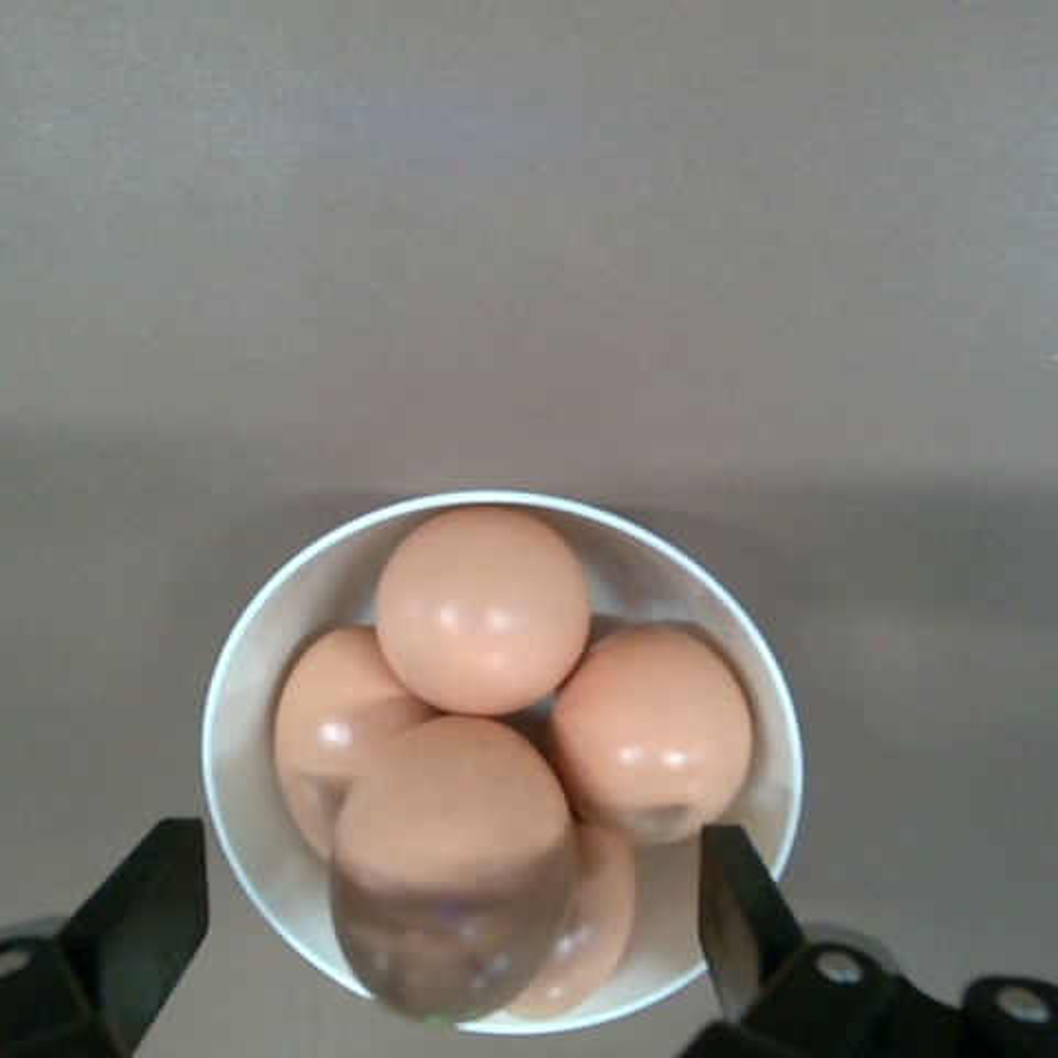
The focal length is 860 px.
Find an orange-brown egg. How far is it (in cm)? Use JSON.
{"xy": [455, 838], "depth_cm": 14.1}
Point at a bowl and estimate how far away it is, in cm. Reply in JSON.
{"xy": [640, 574], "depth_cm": 17.9}
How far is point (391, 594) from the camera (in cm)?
16.2
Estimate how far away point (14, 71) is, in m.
0.18
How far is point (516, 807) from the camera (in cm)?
14.7
